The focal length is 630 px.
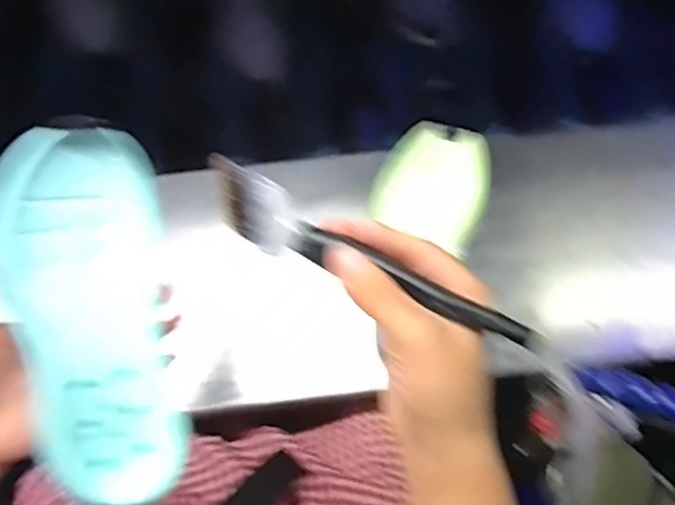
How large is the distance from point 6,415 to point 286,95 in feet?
1.641

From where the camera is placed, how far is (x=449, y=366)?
28.0 cm

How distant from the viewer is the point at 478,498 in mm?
287

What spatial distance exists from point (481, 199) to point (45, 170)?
14.90 inches

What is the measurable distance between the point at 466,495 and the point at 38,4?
2.358ft

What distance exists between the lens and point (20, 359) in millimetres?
348

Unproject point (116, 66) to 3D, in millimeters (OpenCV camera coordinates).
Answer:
(-285, -241, 818)

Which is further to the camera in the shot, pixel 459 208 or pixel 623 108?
pixel 623 108

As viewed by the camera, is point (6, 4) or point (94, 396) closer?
point (94, 396)

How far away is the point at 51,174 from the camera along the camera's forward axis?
1.132 ft

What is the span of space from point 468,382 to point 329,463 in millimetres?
312

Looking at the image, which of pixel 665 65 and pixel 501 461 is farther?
pixel 665 65

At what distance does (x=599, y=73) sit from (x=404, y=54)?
0.236 meters

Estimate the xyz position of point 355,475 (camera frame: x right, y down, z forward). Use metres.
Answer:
(0.016, 0.197, 0.554)

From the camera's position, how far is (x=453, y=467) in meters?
0.285

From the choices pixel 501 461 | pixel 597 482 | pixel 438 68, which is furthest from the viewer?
pixel 438 68

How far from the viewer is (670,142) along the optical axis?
2.261 ft

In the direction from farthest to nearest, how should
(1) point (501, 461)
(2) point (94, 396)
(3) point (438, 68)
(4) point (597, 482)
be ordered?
(3) point (438, 68), (4) point (597, 482), (2) point (94, 396), (1) point (501, 461)

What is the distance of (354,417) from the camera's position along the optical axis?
1.968ft

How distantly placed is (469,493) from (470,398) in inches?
1.77

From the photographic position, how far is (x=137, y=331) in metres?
0.387

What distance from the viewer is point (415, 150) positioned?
1.965 feet

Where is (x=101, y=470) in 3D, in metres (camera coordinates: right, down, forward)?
(-0.131, 0.120, 0.347)
